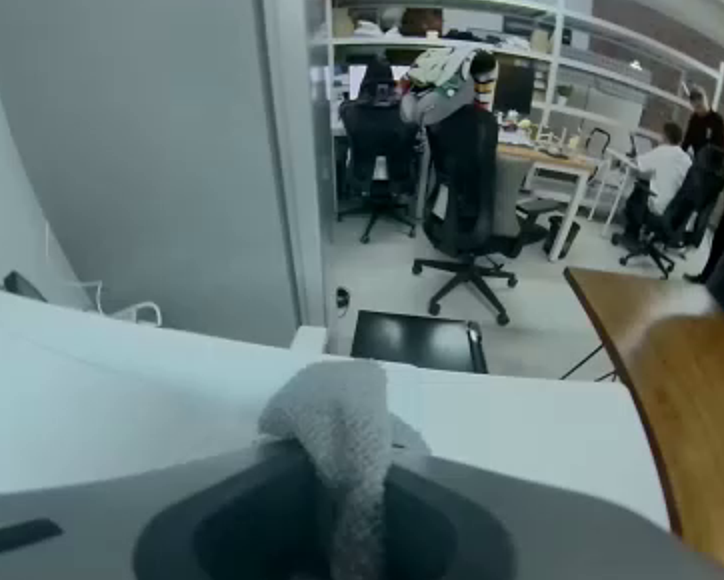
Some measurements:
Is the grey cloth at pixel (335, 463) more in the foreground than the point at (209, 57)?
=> Yes
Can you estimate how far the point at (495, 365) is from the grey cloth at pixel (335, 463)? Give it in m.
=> I'd say 1.52 m.
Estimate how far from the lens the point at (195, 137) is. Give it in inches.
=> The depth is 16 in.
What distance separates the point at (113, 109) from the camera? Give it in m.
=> Somewhere near 0.34 m.
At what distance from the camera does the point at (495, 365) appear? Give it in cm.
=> It's roughly 142 cm from the lens.
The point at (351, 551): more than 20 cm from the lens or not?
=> No
